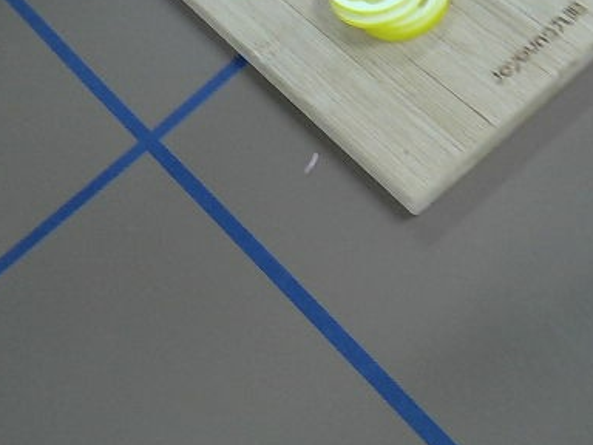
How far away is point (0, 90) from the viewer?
0.524m

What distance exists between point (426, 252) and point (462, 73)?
4.28 inches

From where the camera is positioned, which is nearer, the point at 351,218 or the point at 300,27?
the point at 351,218

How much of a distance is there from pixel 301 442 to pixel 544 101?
0.753 feet

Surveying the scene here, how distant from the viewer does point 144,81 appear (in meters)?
0.492

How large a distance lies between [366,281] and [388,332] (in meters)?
0.031

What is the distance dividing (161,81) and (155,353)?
7.45 inches

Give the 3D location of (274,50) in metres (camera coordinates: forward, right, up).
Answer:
(0.453, -0.014, 0.107)

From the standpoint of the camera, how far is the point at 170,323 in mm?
404

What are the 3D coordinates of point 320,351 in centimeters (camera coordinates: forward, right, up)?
(37.2, 1.3, -6.8)

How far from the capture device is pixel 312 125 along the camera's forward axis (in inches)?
17.28

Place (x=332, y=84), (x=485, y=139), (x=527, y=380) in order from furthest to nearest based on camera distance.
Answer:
(x=332, y=84) > (x=485, y=139) > (x=527, y=380)

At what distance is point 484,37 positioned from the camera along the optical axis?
41.5 cm

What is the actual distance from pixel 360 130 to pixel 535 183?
0.102m

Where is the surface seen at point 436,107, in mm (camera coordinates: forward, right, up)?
(403, 79, 65)

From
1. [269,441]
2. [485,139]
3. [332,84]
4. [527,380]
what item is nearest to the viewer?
[527,380]

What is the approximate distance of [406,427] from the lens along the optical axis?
1.122ft

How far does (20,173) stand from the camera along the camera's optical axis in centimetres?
48.3

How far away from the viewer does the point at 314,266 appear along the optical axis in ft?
1.295

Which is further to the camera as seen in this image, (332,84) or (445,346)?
(332,84)

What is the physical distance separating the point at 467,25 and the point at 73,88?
0.879 feet

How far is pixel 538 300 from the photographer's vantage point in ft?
1.154
